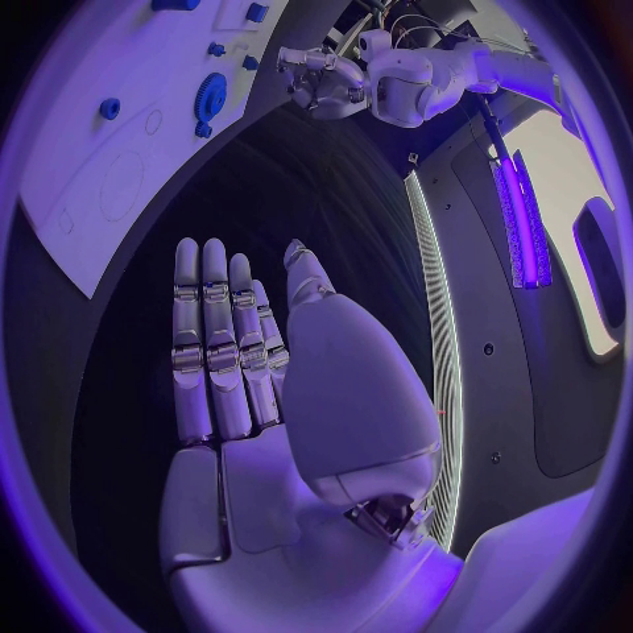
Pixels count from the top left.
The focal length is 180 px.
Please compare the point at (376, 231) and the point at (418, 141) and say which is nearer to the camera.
the point at (376, 231)

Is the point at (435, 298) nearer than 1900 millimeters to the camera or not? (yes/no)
yes

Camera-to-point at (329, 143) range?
1153 millimeters

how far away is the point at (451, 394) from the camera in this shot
1034 millimeters

